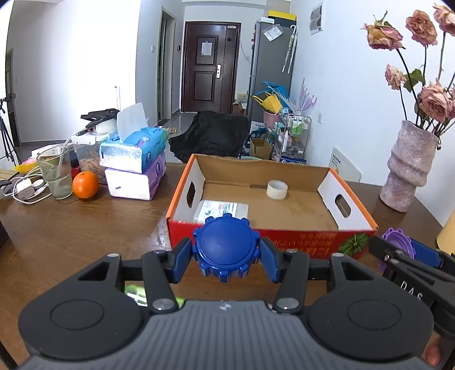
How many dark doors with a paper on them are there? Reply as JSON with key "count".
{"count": 1}

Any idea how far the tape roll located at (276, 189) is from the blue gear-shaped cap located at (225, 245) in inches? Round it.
14 inches

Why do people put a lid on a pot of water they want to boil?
A lid traps heat, so the water boils faster.

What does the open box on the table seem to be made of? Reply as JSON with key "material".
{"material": "cardboard"}

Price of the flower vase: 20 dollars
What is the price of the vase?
20 dollars

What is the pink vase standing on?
The pink vase is standing on the wooden table.

